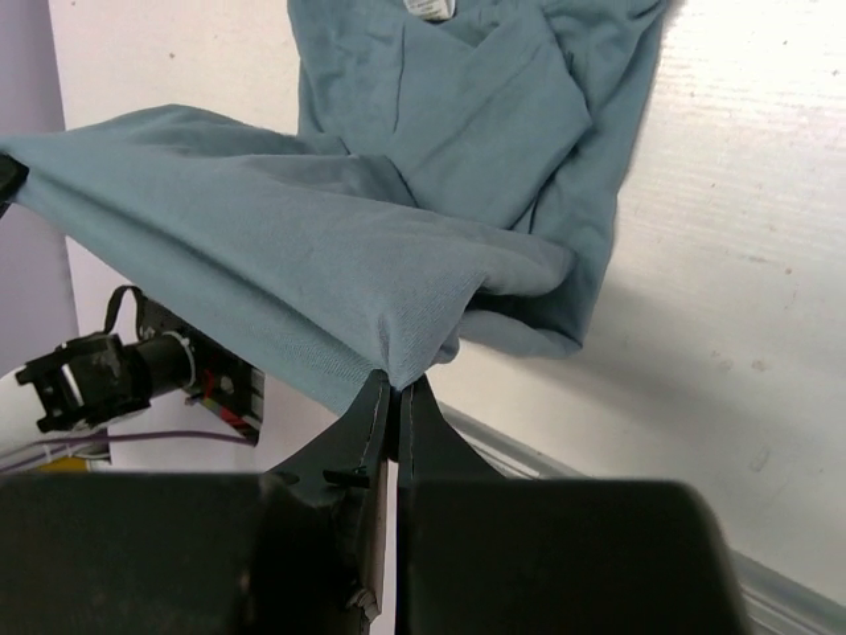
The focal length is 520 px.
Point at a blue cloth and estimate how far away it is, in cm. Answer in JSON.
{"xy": [251, 228], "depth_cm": 18.3}
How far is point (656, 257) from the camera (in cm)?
26.8
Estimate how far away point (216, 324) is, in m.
0.189
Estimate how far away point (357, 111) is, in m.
0.356
